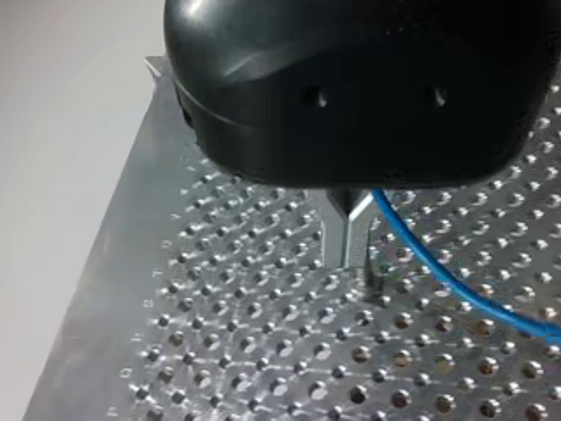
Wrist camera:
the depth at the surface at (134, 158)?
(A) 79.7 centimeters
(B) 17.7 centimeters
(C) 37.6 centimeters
C
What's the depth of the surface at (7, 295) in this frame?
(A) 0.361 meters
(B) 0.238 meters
A
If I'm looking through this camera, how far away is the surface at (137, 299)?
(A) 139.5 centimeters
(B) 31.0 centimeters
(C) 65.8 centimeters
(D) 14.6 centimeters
B
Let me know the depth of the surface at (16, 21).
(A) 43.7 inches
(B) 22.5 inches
B
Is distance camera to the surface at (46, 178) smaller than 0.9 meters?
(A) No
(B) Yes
B
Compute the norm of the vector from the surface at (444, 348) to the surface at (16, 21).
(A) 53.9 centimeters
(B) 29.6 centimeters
A
